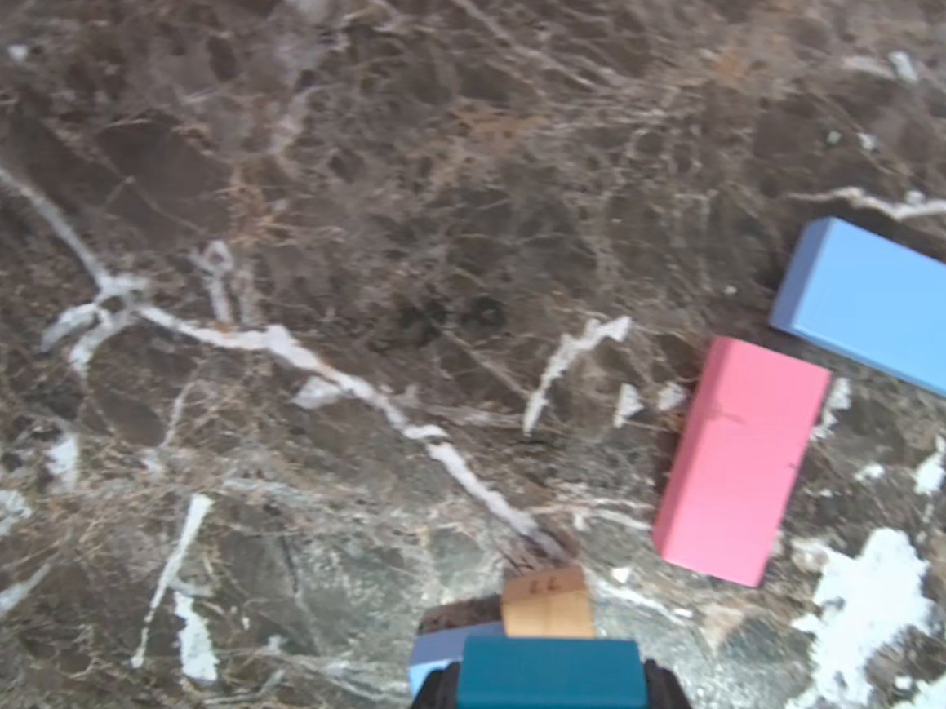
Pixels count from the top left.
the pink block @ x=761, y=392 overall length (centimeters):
6
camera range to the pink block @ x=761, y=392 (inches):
6
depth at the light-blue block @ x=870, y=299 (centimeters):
14
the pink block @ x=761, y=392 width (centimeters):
3
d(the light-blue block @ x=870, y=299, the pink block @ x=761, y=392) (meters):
0.04
